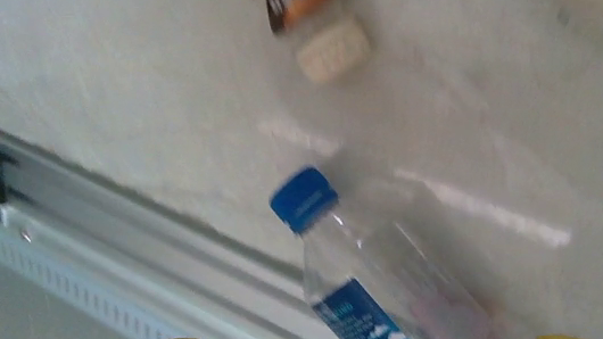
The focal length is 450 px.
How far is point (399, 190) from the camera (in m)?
0.236
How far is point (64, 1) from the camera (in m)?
0.278
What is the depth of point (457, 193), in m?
0.224
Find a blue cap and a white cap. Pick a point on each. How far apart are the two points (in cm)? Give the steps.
Blue cap: at (307, 196), depth: about 21.2 cm
White cap: at (337, 48), depth: about 20.0 cm
Gap in the image plane: about 6.8 cm
Depth gap = 21.2 - 20.0 = 1.2 cm
Distance = sqrt(gap in the image plane^2 + depth gap^2) = sqrt(6.8^2 + 1.2^2) = 6.9 cm
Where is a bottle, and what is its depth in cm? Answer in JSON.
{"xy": [360, 249], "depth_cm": 25.7}
